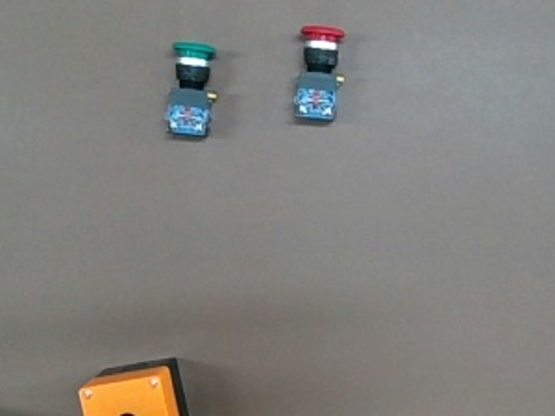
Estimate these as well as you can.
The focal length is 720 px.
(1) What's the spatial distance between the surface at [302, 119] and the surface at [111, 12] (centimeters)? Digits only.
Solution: 19.3
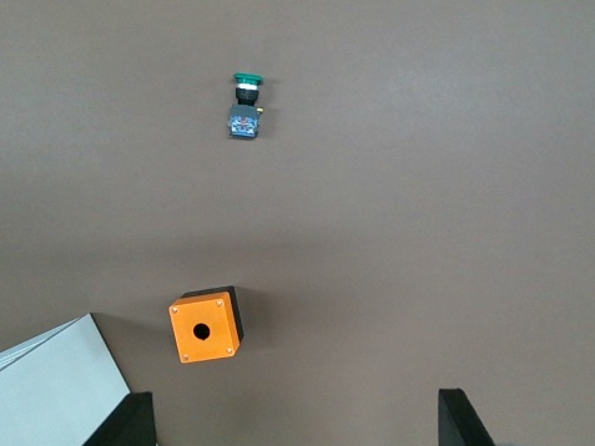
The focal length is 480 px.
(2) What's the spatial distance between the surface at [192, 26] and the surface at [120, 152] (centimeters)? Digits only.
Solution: 19.3
